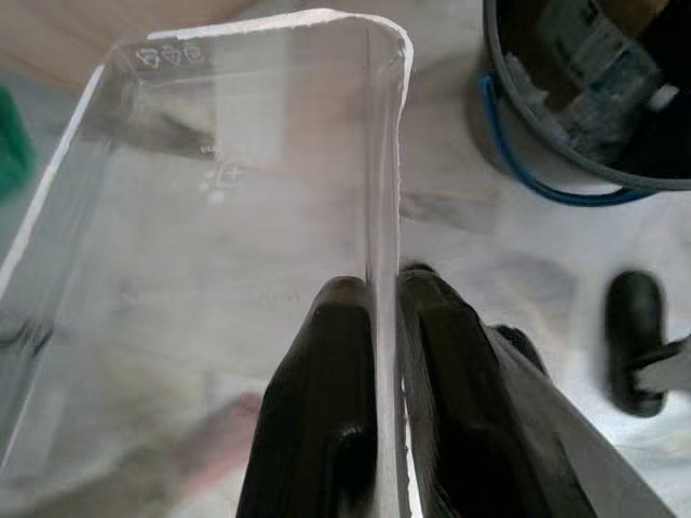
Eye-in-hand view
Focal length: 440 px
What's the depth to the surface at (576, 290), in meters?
0.634 meters

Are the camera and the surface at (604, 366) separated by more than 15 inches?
yep

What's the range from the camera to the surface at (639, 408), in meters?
0.613 meters

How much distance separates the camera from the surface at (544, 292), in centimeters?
64.2 centimeters

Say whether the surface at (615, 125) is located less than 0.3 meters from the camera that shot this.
nope

